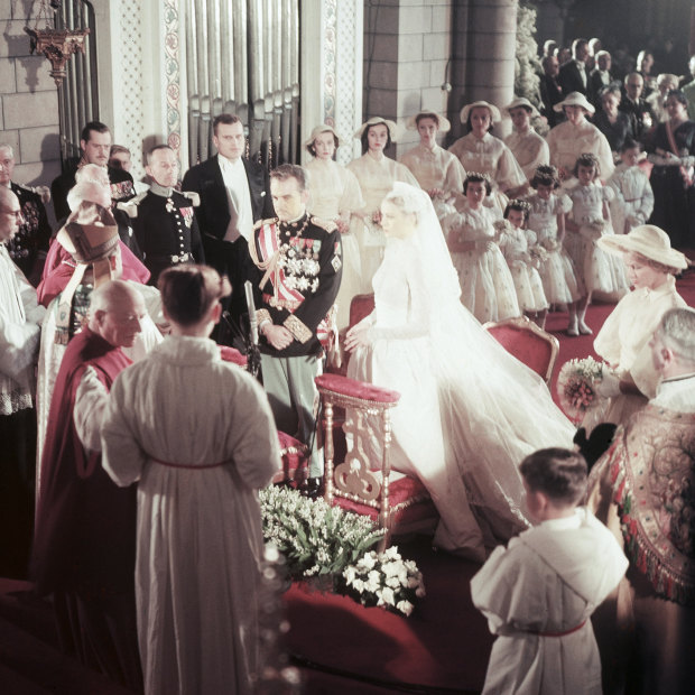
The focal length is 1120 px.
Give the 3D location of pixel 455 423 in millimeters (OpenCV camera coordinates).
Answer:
(516, 361, 5328)

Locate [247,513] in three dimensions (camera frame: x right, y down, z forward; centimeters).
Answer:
(-33, 54, 362)

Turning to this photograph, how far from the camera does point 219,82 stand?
28.8 ft

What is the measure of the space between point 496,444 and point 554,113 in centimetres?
1007

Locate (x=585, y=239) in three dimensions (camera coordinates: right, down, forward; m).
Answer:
(2.04, -0.92, 9.54)

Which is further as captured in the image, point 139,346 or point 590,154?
point 590,154

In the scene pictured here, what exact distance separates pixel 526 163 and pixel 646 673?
7.50m

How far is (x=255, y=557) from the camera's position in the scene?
367 centimetres

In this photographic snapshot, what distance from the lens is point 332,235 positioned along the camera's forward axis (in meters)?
5.65

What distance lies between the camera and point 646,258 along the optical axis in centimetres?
456

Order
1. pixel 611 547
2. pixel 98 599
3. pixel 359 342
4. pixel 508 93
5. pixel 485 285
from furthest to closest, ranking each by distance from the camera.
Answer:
pixel 508 93 → pixel 485 285 → pixel 359 342 → pixel 98 599 → pixel 611 547

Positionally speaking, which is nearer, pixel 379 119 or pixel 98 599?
pixel 98 599

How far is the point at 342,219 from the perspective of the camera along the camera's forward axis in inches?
340

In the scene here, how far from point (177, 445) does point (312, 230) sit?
2379mm

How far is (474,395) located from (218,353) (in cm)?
213

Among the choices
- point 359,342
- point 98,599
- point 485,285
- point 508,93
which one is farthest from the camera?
point 508,93

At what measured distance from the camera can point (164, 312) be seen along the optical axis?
346cm

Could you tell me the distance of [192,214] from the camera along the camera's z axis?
22.3 feet

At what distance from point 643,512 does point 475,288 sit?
507 centimetres

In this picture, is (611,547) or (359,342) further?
(359,342)

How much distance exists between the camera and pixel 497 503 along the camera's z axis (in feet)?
17.4

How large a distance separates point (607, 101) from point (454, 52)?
179 cm

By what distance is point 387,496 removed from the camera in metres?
5.11
